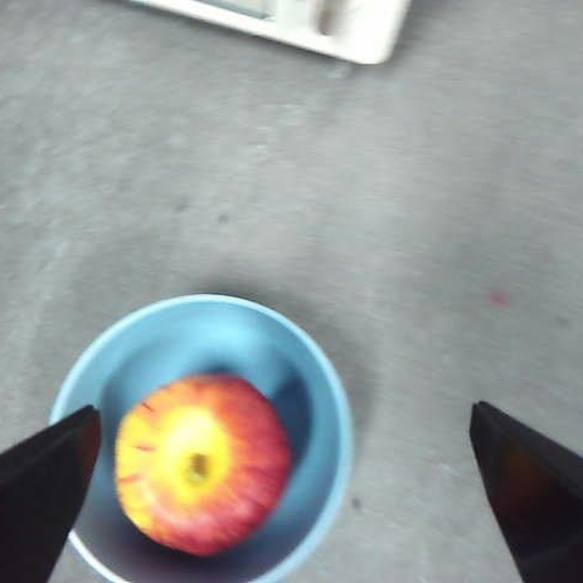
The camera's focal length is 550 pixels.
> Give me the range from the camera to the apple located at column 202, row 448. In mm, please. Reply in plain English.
The range from the camera to the apple located at column 202, row 448 is 213 mm.
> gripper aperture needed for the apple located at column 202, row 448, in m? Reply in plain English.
The breadth of the apple located at column 202, row 448 is about 0.068 m.
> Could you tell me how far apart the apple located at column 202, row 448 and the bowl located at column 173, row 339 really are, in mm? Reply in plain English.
Going straight from the apple located at column 202, row 448 to the bowl located at column 173, row 339 covers 66 mm.
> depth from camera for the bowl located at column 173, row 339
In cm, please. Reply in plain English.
The bowl located at column 173, row 339 appears at a camera distance of 26.2 cm.
